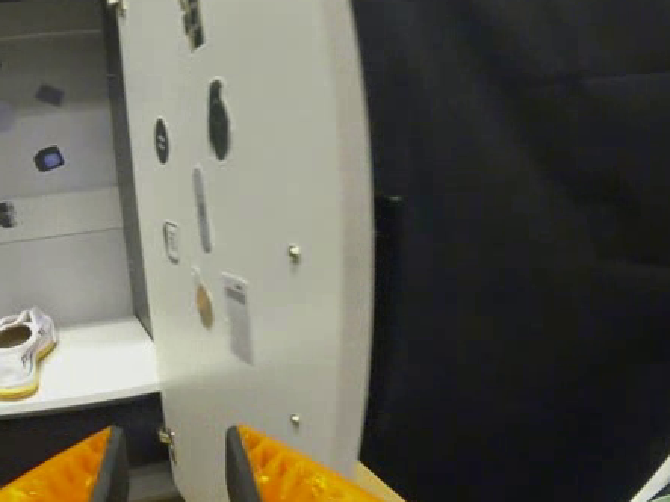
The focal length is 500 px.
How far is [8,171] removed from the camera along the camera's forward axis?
625 millimetres

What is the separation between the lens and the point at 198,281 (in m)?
0.325

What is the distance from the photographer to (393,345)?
4.487 ft

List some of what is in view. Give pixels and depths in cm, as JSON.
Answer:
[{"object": "white shoe", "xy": [17, 353], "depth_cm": 44.9}, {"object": "cabinet shelf", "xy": [89, 377], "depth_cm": 51.2}, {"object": "shoe cabinet door", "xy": [245, 162], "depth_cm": 22.9}]

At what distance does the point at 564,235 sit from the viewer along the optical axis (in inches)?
37.40

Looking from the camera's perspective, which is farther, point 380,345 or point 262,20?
point 380,345

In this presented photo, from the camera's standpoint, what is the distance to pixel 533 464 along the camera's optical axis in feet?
3.339

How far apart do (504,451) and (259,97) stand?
118.8cm

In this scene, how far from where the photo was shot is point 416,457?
131.7 cm

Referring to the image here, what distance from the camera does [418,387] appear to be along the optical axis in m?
1.309

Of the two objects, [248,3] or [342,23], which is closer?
[342,23]

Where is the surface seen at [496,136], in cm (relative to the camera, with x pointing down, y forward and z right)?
(-27.4, 103.8, 37.3)

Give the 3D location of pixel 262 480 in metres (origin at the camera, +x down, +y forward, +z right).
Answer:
(0.067, 0.114, -0.014)

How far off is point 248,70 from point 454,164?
3.269 ft

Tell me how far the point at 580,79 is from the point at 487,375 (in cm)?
76.3

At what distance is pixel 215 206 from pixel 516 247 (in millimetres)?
906

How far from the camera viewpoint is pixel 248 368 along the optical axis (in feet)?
0.871

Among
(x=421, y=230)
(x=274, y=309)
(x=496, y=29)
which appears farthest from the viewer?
(x=421, y=230)
